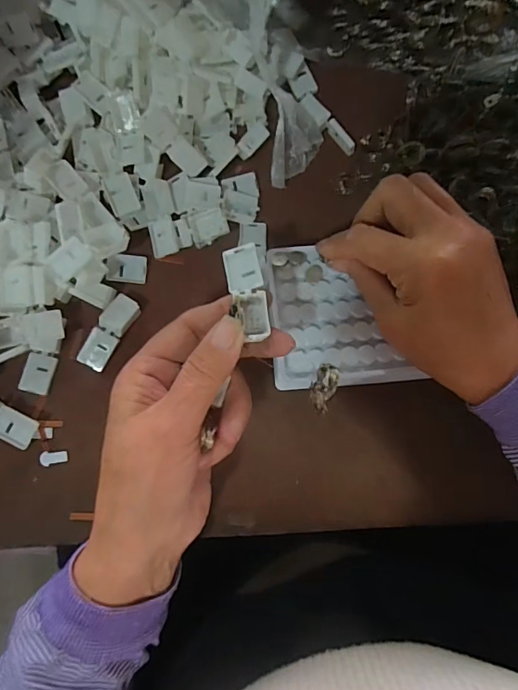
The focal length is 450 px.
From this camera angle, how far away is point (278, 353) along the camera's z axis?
9.63 inches

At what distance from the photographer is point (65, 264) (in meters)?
0.287

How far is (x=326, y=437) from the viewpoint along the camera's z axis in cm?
31.9

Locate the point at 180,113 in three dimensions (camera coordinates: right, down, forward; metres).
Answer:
(-0.056, -0.164, 0.319)

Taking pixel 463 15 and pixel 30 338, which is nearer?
pixel 30 338

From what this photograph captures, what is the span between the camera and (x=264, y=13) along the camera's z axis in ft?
0.889

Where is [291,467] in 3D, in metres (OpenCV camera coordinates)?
(0.023, 0.086, 0.315)

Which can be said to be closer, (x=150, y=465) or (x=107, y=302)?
(x=150, y=465)

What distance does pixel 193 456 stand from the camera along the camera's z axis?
0.728 ft

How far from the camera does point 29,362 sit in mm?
310

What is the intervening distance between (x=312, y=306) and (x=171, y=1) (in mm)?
232

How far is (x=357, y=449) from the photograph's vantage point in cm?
32.2

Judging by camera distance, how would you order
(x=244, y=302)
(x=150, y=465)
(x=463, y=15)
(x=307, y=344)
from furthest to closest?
(x=463, y=15)
(x=307, y=344)
(x=244, y=302)
(x=150, y=465)

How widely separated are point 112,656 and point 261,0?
1.229ft

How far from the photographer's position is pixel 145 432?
0.214 m

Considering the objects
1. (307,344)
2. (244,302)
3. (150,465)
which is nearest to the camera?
(150,465)

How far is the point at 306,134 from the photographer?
0.334 meters

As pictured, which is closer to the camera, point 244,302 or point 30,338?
point 244,302

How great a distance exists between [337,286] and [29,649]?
27.2cm

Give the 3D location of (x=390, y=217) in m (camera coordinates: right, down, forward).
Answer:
(0.077, -0.075, 0.263)

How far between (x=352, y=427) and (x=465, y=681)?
15.1 cm

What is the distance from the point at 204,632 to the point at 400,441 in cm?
20.1

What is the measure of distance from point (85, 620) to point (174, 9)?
378mm
